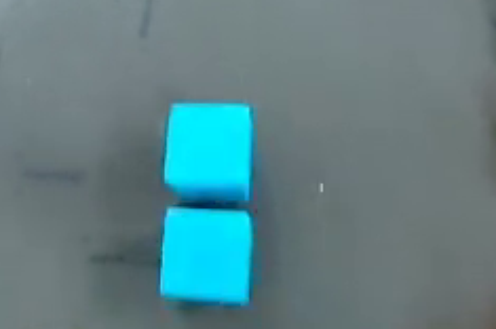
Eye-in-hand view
Does the resting blue cube seen at (207, 163) fit in 0.015 m of space side to side? Answer in JSON.
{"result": false}

Say the depth of the resting blue cube seen at (207, 163). [meters] Answer in JSON.
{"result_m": 0.160}

